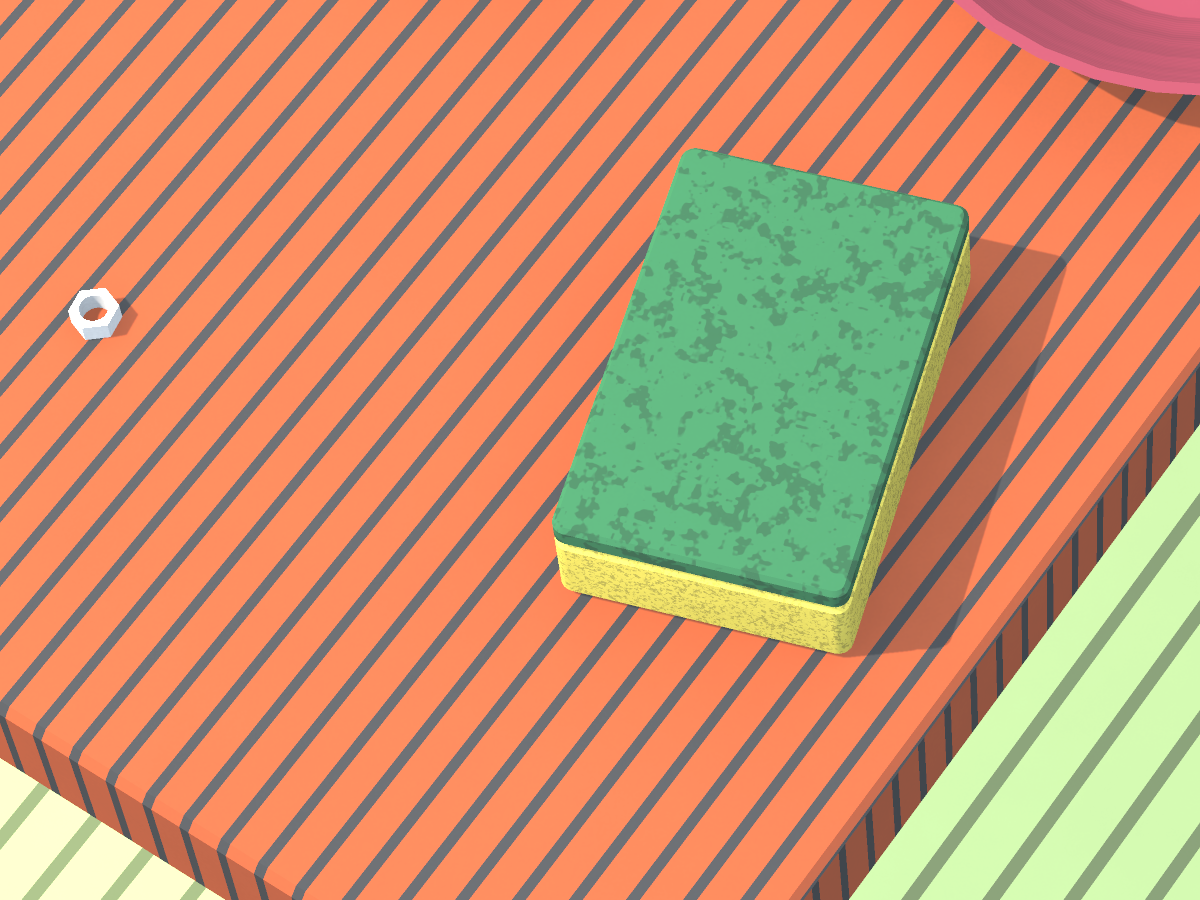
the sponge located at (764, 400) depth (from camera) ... 113.7 centimetres
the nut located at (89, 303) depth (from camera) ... 119.0 centimetres
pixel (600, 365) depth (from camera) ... 117.6 centimetres
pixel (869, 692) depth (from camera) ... 113.2 centimetres
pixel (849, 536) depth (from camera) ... 111.9 centimetres
